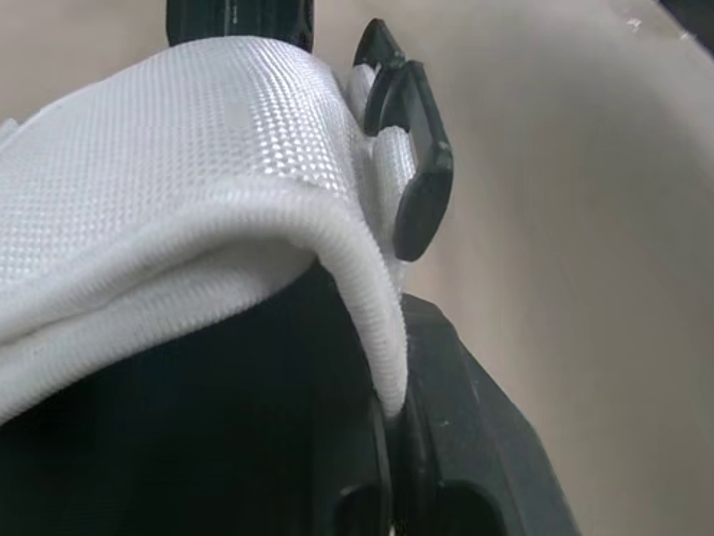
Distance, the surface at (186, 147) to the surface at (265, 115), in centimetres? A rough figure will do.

My estimate is 1 centimetre.

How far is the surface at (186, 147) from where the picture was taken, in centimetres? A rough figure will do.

It's about 6 centimetres away.

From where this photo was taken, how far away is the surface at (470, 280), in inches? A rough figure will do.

6 inches from the camera.

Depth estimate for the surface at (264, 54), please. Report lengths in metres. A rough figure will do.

I'd say 0.08 metres.

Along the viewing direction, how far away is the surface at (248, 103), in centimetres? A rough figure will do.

Approximately 7 centimetres.

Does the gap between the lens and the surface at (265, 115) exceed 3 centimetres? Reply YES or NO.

YES

